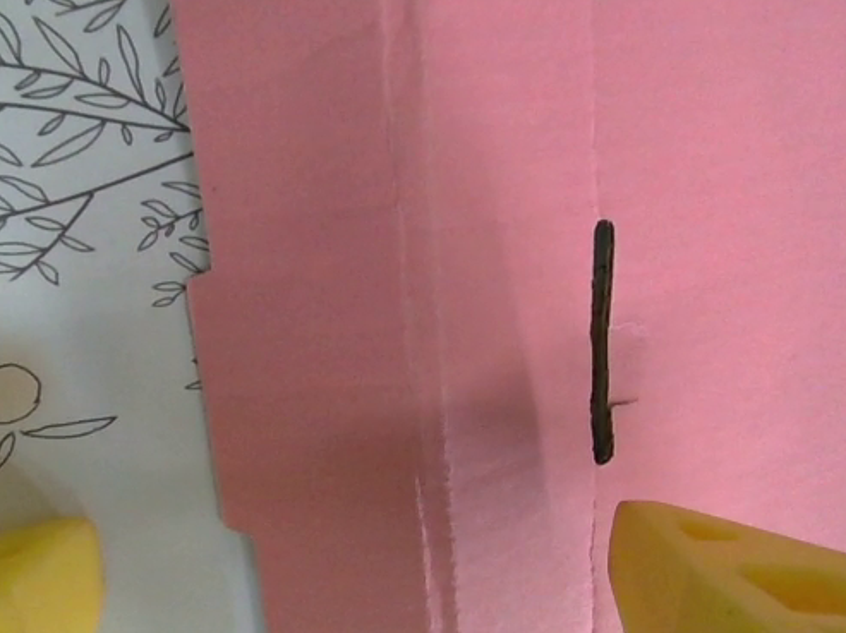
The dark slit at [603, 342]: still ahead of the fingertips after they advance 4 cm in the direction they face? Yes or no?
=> no
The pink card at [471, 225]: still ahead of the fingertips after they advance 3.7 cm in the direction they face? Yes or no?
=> no
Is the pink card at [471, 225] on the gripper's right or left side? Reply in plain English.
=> The side of the gripper that the pink card at [471, 225] is on is the right.
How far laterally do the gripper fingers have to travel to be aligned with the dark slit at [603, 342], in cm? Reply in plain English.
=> The left/right displacement of the dark slit at [603, 342] relative to the tool tip is 4 cm right.
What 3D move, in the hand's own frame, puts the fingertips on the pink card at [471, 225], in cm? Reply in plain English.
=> The TCP reaches the pink card at [471, 225] after a tool-frame translation of 2 cm right, 4 cm up and 2 cm forward.
